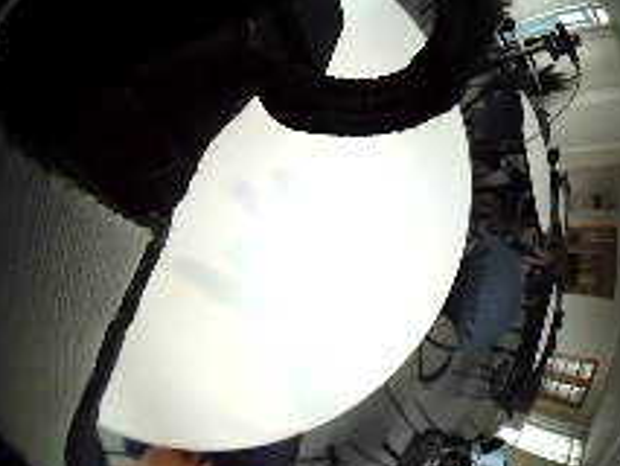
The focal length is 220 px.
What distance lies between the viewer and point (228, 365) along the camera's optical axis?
248mm

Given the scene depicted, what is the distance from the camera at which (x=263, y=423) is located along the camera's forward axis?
25.5cm

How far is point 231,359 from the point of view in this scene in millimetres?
250

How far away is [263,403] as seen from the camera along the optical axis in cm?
26.0

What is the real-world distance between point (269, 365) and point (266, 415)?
0.293 ft

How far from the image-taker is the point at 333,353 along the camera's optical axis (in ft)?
1.02

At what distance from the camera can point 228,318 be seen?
0.836 feet

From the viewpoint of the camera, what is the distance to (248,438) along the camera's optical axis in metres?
0.24

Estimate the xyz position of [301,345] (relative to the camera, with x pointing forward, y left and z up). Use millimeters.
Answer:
(291, 14, -161)

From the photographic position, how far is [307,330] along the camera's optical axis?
0.30 meters

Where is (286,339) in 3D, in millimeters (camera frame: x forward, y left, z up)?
(284, 34, -148)

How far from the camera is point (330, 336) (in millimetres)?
311

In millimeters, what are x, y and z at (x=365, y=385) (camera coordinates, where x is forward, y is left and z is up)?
(334, -100, -277)
